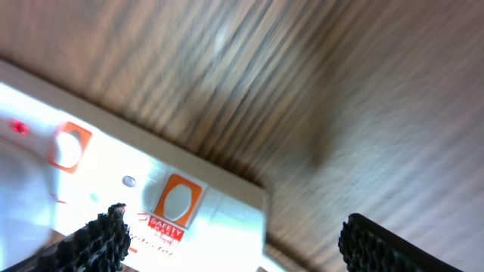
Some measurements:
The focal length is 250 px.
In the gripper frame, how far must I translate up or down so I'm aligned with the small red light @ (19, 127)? 3.0 centimeters up
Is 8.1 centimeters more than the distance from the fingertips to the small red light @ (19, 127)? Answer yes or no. no
